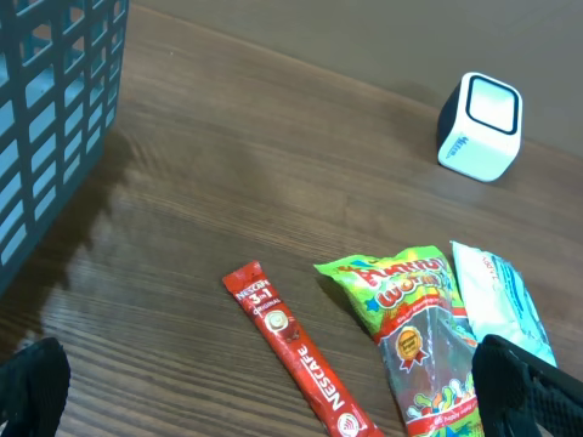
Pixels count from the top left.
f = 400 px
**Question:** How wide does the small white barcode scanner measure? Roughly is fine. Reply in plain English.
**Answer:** Roughly 0.11 metres.

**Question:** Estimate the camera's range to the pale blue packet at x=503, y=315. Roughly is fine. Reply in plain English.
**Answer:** Depth: 0.34 metres.

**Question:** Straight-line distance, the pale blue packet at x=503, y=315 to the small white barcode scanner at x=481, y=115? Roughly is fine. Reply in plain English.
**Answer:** Estimated: 0.27 metres.

